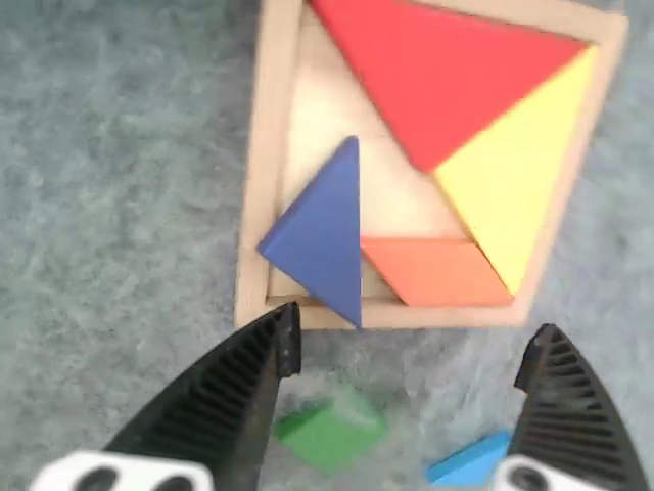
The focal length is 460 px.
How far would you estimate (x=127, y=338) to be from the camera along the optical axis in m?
0.16

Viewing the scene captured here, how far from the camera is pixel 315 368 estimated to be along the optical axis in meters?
0.19

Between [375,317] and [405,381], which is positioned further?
[405,381]

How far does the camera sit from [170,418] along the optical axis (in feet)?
0.28

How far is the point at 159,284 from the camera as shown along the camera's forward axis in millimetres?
156

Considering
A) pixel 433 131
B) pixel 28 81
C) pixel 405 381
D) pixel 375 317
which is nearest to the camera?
pixel 28 81

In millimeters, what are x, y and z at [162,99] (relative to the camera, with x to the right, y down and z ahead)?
(-51, -43, 135)

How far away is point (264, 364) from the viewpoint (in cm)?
10.5

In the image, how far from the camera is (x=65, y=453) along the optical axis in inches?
6.71

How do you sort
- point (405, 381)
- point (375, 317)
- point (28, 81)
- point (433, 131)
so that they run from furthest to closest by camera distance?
point (405, 381) > point (375, 317) > point (433, 131) > point (28, 81)

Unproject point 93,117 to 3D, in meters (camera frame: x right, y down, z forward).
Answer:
(-0.069, -0.037, 0.132)

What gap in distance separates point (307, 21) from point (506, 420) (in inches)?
8.10

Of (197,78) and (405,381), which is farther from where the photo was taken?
(405,381)

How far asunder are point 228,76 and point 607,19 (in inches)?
4.95

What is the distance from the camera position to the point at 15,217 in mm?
136

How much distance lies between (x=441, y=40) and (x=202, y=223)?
0.09 metres

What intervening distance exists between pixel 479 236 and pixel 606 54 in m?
0.07

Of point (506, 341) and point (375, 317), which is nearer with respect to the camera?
point (375, 317)

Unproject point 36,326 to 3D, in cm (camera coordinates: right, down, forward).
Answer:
(-9.8, 2.6, 15.0)

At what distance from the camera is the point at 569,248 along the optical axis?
0.20 meters

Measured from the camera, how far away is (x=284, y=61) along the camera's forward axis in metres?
0.13

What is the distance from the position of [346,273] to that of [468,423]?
0.12m

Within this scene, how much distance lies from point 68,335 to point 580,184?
20.0 cm
